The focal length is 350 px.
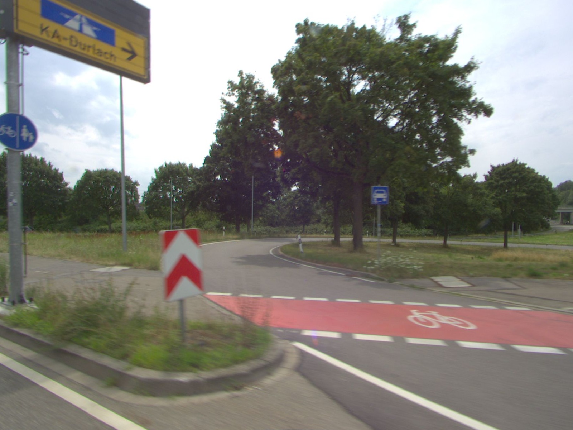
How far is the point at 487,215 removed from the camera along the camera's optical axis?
49.9m

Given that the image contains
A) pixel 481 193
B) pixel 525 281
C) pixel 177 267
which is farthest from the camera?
pixel 481 193

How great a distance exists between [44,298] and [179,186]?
5450 cm

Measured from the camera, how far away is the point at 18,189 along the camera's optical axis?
5069 cm

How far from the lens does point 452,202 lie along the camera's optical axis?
5009 centimetres

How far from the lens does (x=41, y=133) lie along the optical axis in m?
6.13

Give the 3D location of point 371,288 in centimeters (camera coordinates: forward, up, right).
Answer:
(960, -195, 234)

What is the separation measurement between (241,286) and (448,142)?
42.4 feet

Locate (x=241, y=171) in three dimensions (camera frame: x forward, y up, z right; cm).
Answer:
(4390, 513, -562)

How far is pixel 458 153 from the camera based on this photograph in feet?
61.4

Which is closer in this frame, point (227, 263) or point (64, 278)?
point (64, 278)

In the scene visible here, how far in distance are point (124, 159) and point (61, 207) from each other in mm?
51947

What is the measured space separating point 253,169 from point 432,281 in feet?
41.2

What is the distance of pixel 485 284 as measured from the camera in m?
9.87

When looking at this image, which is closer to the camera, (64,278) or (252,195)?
(64,278)

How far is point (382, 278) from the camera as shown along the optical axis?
1114 cm

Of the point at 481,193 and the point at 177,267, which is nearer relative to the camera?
the point at 177,267

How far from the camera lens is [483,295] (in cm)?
869

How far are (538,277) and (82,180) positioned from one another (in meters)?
59.7

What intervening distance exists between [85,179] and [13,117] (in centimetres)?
5579

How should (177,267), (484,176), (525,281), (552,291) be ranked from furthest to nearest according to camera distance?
(484,176), (525,281), (552,291), (177,267)

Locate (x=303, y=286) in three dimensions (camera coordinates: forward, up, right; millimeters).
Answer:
(9326, -1840, 450)

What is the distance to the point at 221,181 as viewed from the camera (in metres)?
43.0
